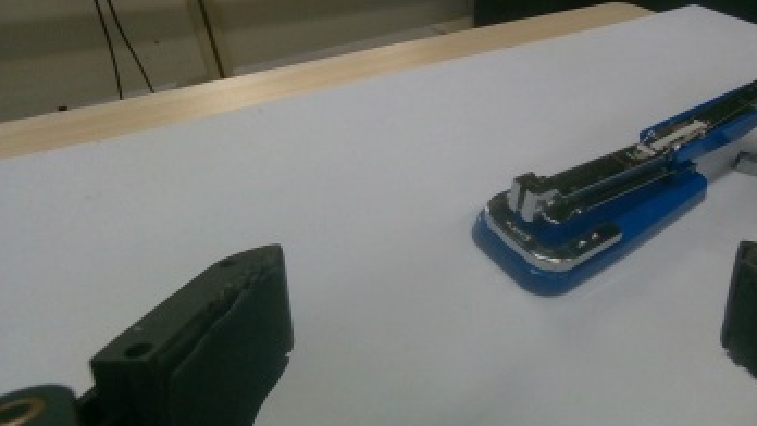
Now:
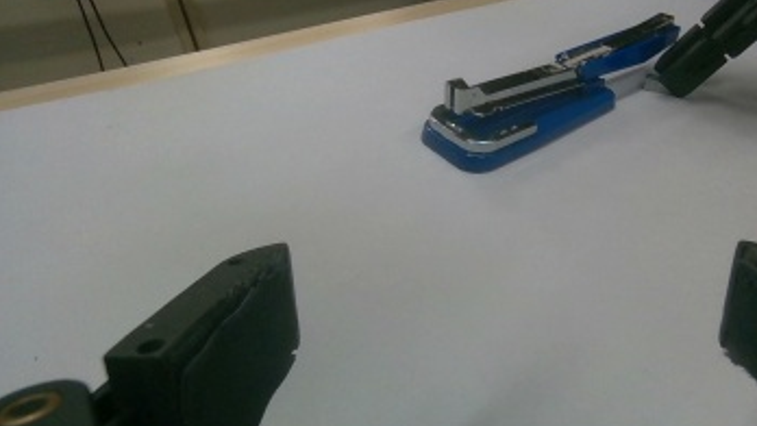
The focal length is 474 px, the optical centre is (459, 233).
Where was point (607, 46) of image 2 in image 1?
[700, 121]
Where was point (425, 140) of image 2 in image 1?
[477, 239]
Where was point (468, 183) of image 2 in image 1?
[535, 308]
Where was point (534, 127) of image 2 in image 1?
[618, 235]
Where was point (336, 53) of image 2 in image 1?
[366, 100]
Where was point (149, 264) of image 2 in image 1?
out of view
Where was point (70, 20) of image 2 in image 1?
[84, 17]
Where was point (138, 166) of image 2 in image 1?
[117, 261]
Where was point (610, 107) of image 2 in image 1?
[702, 197]
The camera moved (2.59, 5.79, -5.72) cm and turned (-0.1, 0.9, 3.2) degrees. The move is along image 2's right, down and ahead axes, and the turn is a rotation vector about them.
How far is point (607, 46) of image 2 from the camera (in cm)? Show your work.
Match in image 1: (700, 121)
Lens distortion: small
With the camera's turn undone = (700, 121) rotated by (0.1, -0.9, -3.2) degrees = (684, 108)
Disparity in x = 684 - 607 = 77 px
Pixels from centre = 684 - 459 = 225 px
Depth = (focal length * move right - pixels from centre * move ahead) / disparity = (474 * 2.59 - 225 * (-5.72)) / 77 = (1227.66 - (-1287)) / 77 = 2514.66 / 77 = 32.7 cm
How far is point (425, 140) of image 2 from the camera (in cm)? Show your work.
Match in image 1: (477, 239)
Lens distortion: small
With the camera's turn undone = (477, 239) rotated by (0.1, -0.9, -3.2) degrees = (470, 237)
Disparity in y = 237 - 140 = 97 px
Pixels from centre = 237 - 233 = 4 px
Depth = (focal length * move down - pixels from centre * move ahead) / disparity = (474 * 5.79 - 4 * (-5.72)) / 97 = (2744.46 - (-22.88)) / 97 = 2767.34 / 97 = 28.5 cm
